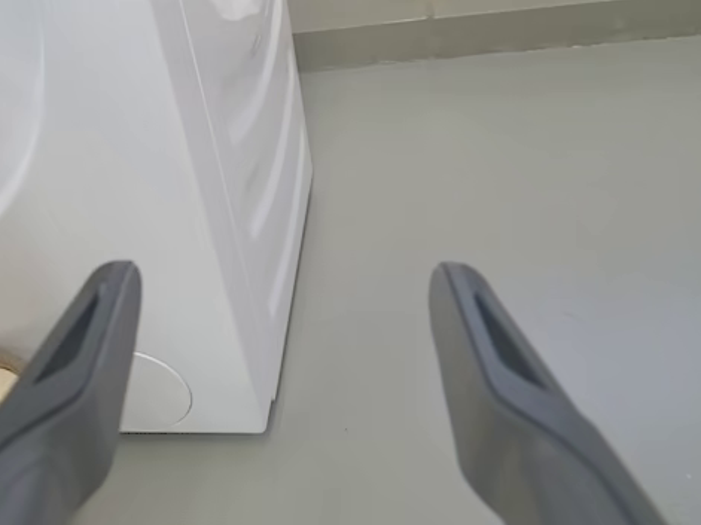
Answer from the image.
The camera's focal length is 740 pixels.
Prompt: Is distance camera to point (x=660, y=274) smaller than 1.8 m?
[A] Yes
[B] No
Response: [A]

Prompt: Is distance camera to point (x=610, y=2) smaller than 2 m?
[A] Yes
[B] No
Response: [A]

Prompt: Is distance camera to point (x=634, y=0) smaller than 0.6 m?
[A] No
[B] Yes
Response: [A]

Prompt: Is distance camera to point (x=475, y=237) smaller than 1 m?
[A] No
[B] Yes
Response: [B]

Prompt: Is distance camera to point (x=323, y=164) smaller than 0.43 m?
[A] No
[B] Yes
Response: [A]

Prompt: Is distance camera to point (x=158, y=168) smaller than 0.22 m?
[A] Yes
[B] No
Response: [B]

